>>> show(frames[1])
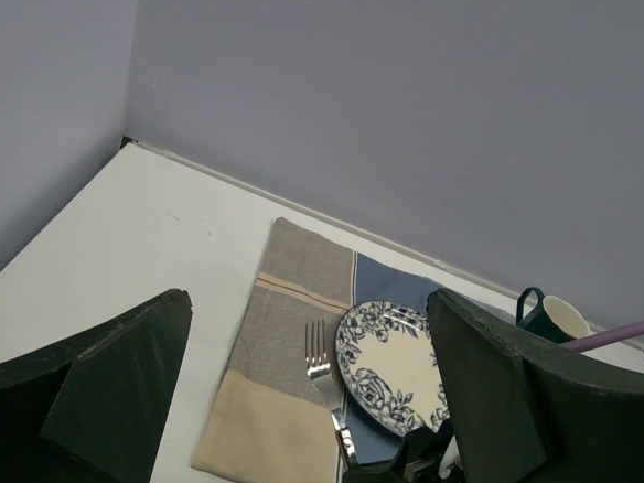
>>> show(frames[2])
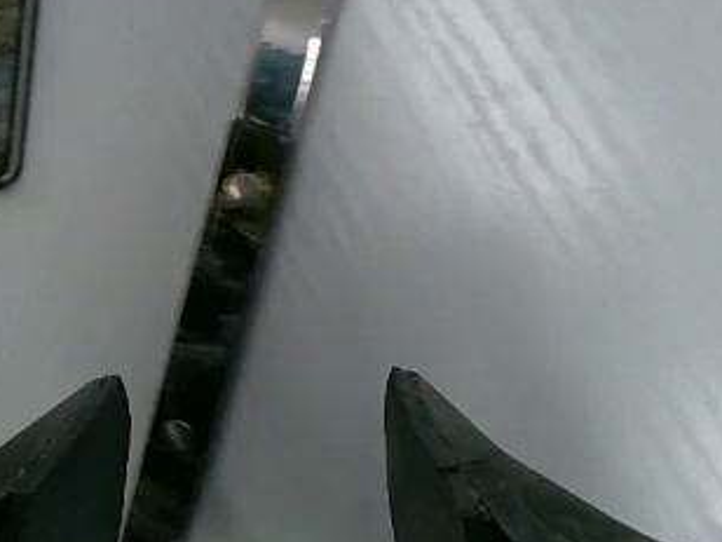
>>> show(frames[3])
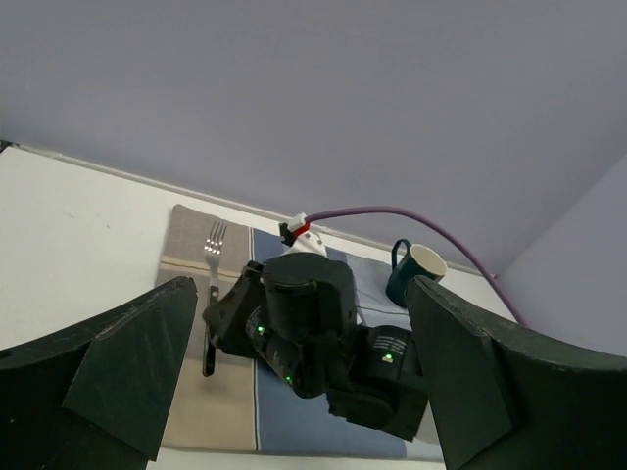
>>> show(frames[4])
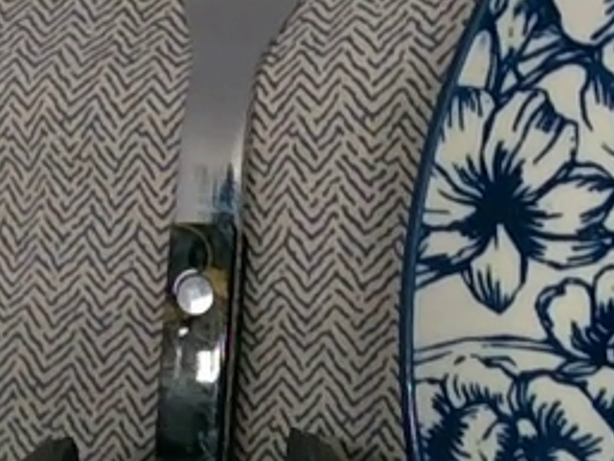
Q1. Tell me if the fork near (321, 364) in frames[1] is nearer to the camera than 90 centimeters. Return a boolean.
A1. true

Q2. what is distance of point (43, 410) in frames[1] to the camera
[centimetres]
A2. 7 centimeters

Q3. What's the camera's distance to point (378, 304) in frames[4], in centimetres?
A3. 15 centimeters

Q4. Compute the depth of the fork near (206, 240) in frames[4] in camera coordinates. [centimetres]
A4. 15 centimeters

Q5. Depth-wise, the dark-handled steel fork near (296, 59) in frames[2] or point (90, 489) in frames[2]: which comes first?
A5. point (90, 489) in frames[2]

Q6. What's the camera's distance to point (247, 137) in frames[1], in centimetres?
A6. 71 centimeters

